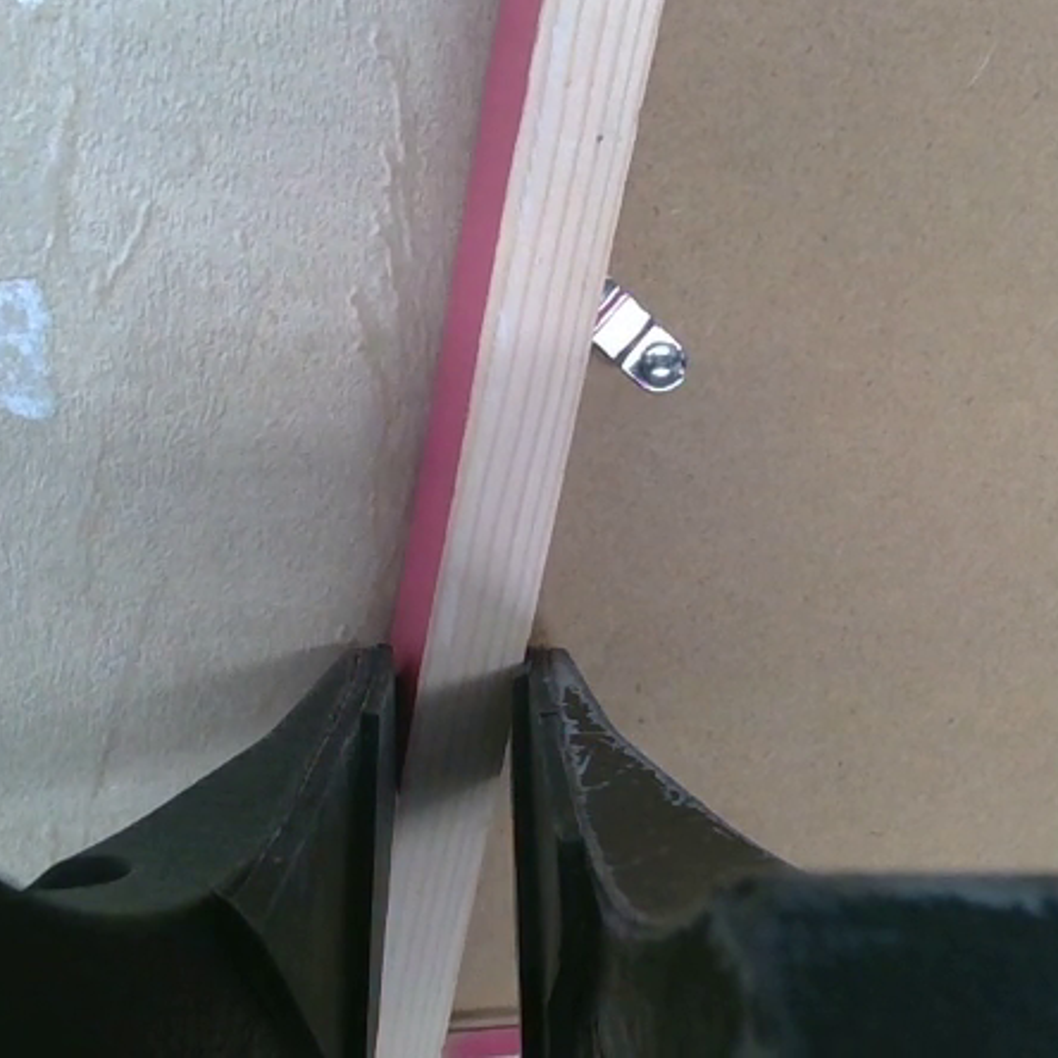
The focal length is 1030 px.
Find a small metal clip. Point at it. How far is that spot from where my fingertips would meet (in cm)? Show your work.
Where the fingertips would meet: pixel (462, 669), depth ≈ 14.8 cm
Small metal clip: pixel (630, 337), depth ≈ 14.1 cm
Forward = object depth - fingertip depth = 14.1 - 14.8 = -0.7 cm
Right of the fingertips ≈ 2.3 cm
Down from the fingertips ≈ -4.7 cm
Total distance = sqrt(forward^2 + right^2 + down^2) = sqrt((-0.7)^2 + 2.3^2 + (-4.7)^2) = 5.3 cm
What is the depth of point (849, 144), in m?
0.141
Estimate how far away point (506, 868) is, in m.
0.166
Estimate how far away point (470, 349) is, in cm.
13.4
